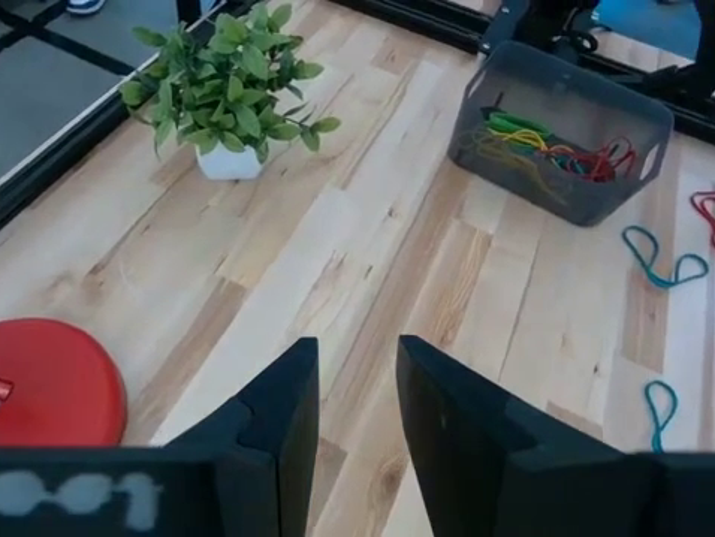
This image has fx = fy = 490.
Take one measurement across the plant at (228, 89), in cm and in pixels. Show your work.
Actual size ≈ 17.0 cm
Edge pixels: (128, 108), (321, 72)
Size in the image = √((321 - 128)² + (108 - 72)²) = 196 px
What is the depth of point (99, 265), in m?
0.425
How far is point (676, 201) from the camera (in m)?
0.550
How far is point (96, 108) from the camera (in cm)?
50.6
